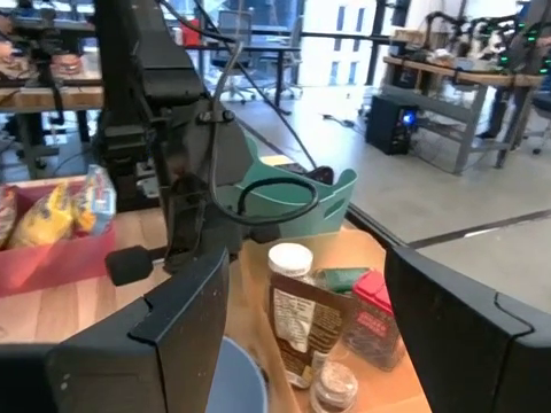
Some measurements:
Question: Starting from the current fingertip position, how should the arm move in the gripper frame to reach the blue bowl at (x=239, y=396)? Answer in inches.
Answer: left: 1.7 in / down: 8.0 in / forward: 5.5 in

